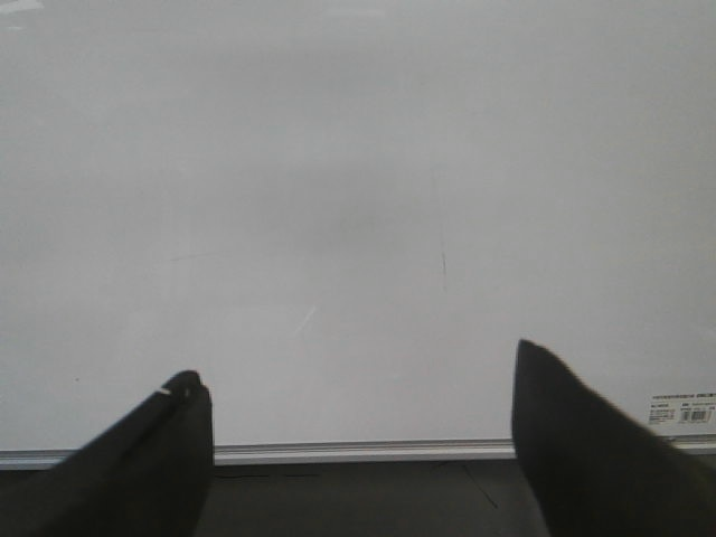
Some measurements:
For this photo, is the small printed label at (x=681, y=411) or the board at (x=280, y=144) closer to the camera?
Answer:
The board.
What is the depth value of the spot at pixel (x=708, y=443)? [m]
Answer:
Roughly 0.415 m.
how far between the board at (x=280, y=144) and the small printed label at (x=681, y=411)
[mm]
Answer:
It comes to 346 mm.
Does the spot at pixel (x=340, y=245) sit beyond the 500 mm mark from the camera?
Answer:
no
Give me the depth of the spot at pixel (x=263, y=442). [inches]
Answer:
Roughly 16.6 in.
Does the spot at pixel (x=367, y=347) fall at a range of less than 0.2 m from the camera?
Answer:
no
